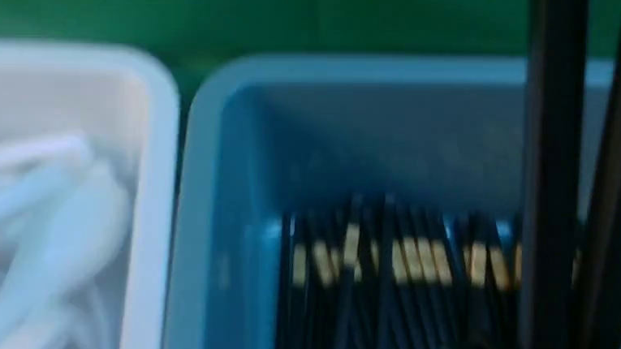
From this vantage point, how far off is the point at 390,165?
Roughly 36.6cm.
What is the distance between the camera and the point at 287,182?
Roughly 37.5cm.
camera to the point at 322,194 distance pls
Roughly 38.1cm.
